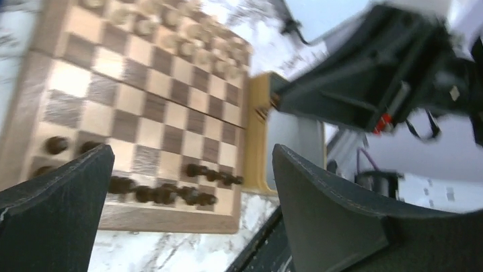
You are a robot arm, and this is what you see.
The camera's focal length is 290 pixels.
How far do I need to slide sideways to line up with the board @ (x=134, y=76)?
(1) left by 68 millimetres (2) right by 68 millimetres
1
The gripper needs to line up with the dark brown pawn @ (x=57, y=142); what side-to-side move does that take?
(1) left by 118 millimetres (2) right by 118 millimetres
1
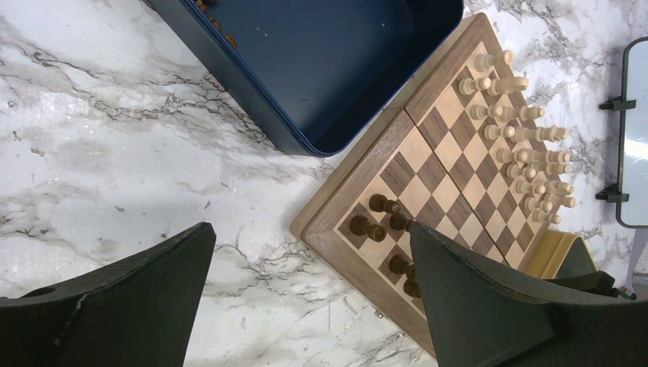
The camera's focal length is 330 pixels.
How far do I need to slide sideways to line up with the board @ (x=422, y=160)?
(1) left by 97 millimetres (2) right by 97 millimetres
2
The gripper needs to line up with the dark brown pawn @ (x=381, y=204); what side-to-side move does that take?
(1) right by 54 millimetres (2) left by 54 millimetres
1
